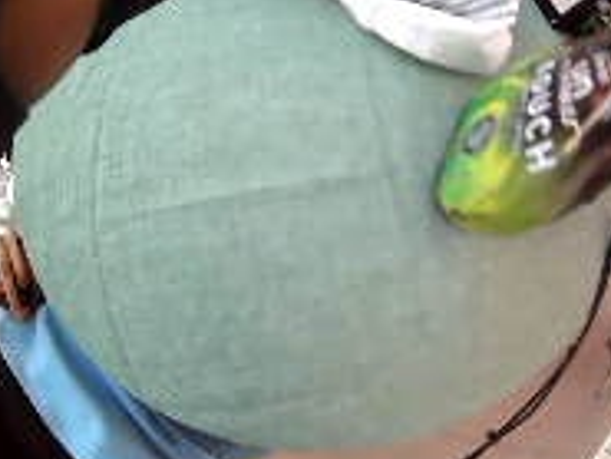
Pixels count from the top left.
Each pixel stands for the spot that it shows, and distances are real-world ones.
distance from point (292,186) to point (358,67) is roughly 0.10 metres
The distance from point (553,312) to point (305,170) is 0.21 metres.
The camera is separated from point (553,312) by 0.14 metres.
